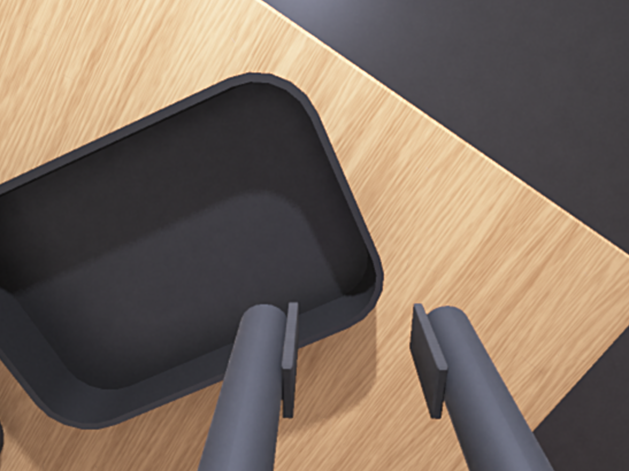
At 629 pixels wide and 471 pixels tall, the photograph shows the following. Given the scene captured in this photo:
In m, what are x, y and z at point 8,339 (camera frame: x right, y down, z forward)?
(-0.212, 0.072, 0.323)

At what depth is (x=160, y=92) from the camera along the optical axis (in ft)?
0.995

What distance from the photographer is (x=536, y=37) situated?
1.181 meters

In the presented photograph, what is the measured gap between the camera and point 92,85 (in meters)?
0.300

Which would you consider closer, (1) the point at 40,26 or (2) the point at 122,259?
(1) the point at 40,26

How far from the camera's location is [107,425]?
1.106ft

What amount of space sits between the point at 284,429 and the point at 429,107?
1.037 meters

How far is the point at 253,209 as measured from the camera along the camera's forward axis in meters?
0.329

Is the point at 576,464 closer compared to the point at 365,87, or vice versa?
the point at 365,87

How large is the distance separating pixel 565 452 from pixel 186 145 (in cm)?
185.7

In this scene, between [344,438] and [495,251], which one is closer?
[495,251]

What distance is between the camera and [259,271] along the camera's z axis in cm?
34.4

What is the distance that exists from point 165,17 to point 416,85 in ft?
3.366

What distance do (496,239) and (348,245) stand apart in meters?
0.114

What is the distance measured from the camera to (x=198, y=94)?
0.266 meters

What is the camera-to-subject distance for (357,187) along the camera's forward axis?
0.330 m

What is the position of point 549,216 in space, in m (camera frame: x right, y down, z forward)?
(0.178, -0.014, 0.343)

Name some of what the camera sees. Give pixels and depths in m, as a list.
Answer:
- tray (165, 251): 0.336 m
